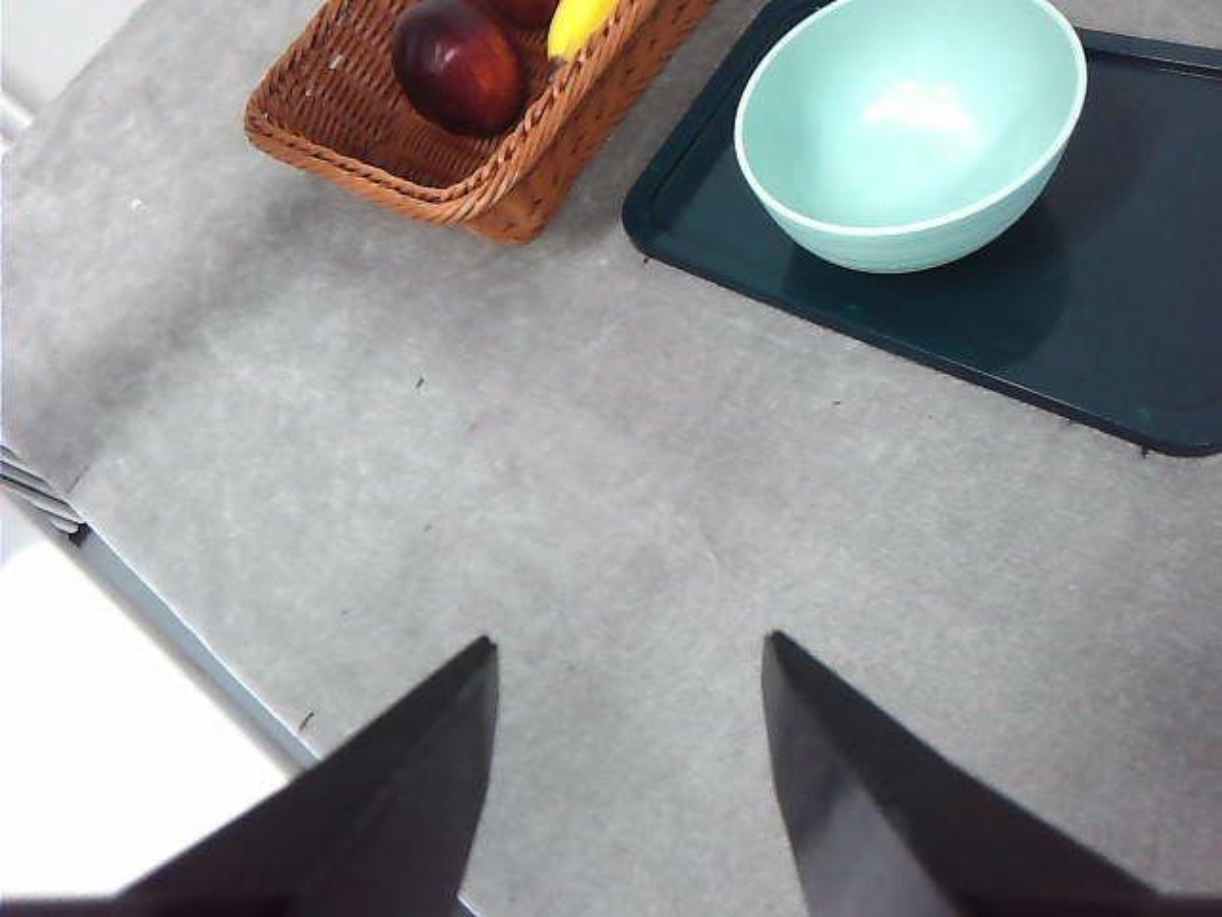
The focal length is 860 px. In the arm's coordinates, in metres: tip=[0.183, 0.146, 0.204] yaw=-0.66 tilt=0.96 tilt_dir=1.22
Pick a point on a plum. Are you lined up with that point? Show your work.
Plum: at (459, 63)
Spot straight below the gripper: (848, 825)
Error right in the picture ≈ -0.133 m
Error up in the picture ≈ 0.334 m
Picture right, in the arm's axes = (cos(yaw), sin(yaw)) = (cos(-0.66), sin(-0.66)) = (0.790, -0.613)
Picture up, in the arm's axes = (-sin(yaw), cos(yaw)) = (0.613, 0.790)
Move = error right × picture right + error up × picture up = -0.133 × (0.790, -0.613) + 0.334 × (0.613, 0.790) = (0.100, 0.345) m
Target = tip + move = (0.183, 0.146) + (0.100, 0.345) = (0.283, 0.491) m
Length of the move = √(0.100² + 0.345²) = 0.359 m
Lined up (within 0.02 m)? 0.359 ≥ 0.02, so no
